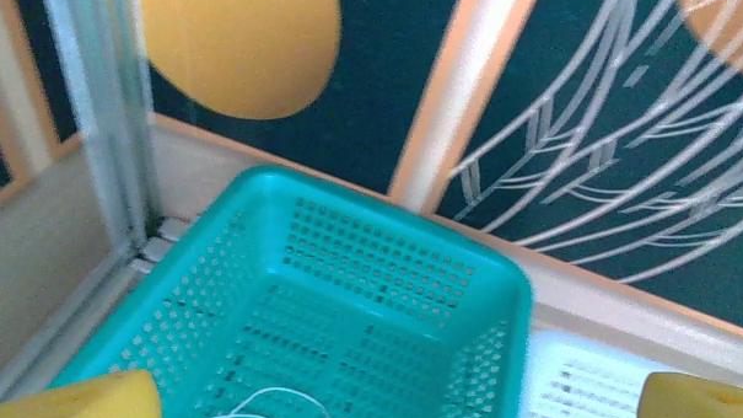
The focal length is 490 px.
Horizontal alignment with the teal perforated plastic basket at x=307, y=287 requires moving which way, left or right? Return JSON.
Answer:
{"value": "left"}
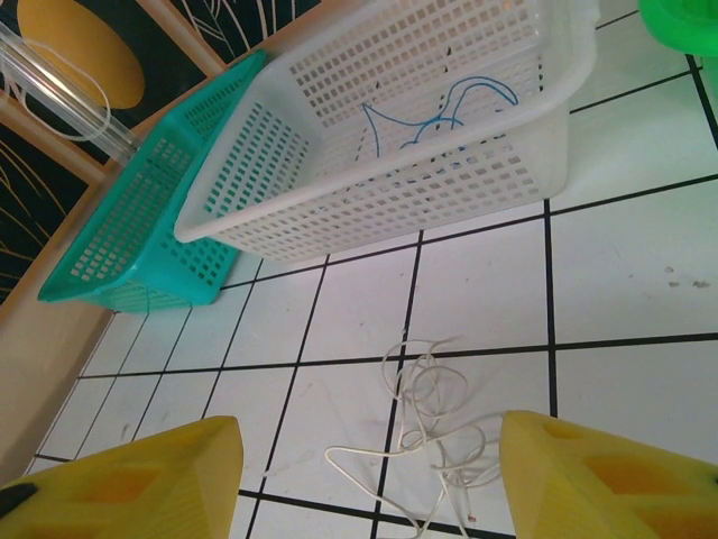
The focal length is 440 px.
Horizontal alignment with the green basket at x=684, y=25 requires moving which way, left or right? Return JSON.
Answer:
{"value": "right"}
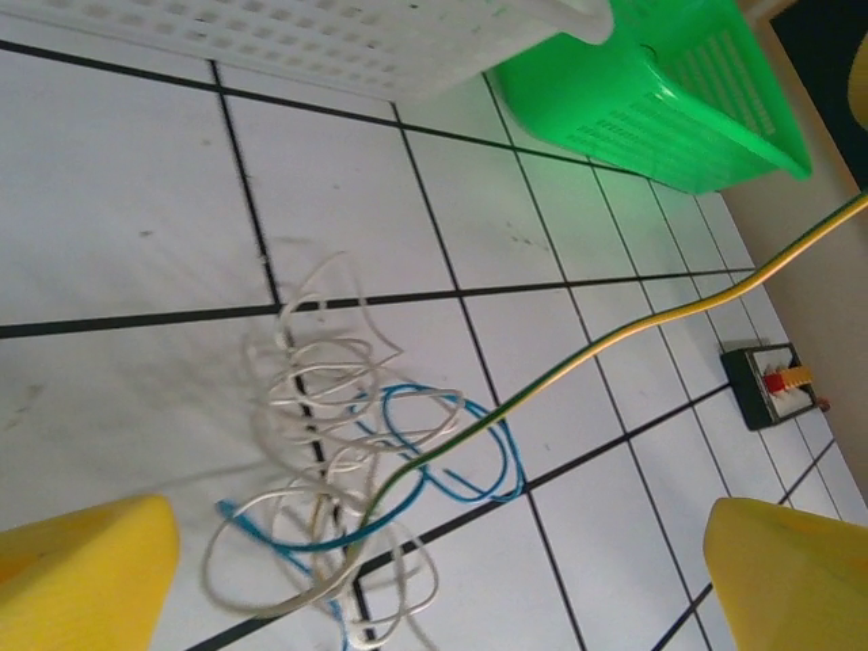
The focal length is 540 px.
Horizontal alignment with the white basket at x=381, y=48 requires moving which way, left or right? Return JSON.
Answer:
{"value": "left"}
